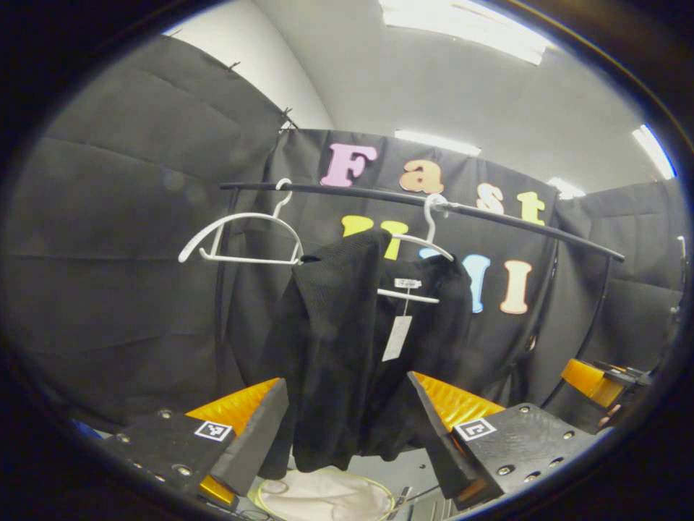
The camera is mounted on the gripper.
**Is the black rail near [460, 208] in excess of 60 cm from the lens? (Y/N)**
N

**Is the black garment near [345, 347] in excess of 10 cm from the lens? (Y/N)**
Y

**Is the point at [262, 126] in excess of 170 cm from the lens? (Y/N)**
N

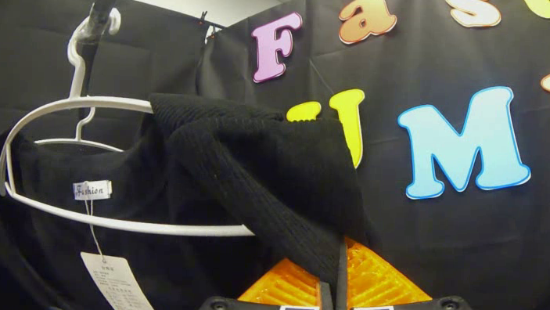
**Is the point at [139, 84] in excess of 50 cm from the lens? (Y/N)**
Y

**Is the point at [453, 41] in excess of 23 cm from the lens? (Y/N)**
Y

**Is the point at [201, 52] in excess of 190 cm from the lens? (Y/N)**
N

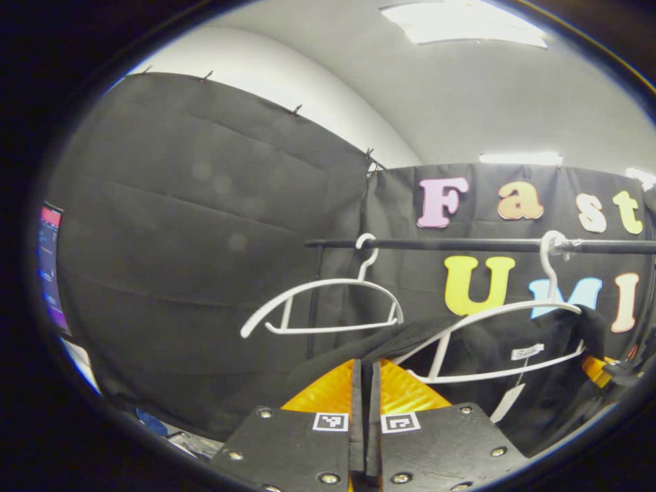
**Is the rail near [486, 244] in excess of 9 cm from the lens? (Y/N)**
Y

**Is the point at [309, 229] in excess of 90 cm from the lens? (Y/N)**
Y

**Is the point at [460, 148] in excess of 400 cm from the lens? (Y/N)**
N

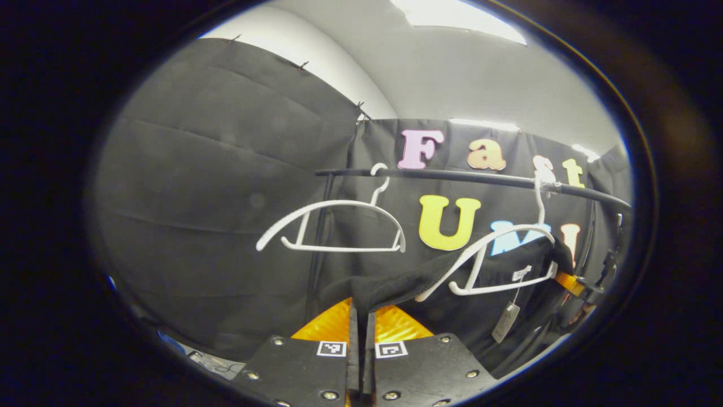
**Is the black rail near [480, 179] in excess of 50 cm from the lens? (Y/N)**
N

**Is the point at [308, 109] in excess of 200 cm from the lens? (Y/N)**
N

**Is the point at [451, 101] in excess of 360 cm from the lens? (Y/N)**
N

